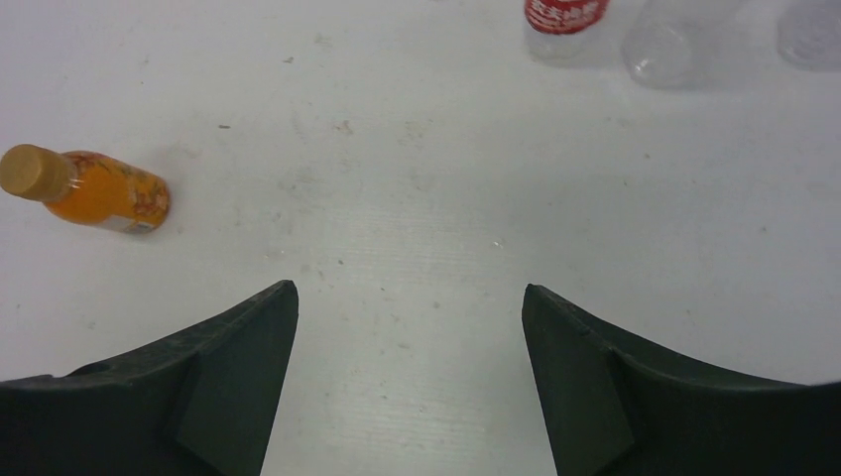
Should the gold cap at (31, 172) be moved right in order to line up with the stationary gripper?
Yes
With the wrist camera held in place, toward which side should the orange bottle be moved to centre it horizontally in the image?
right
Does 10 inches of forward motion overshoot the orange bottle, in terms of where the gripper's fingertips end up?
Yes
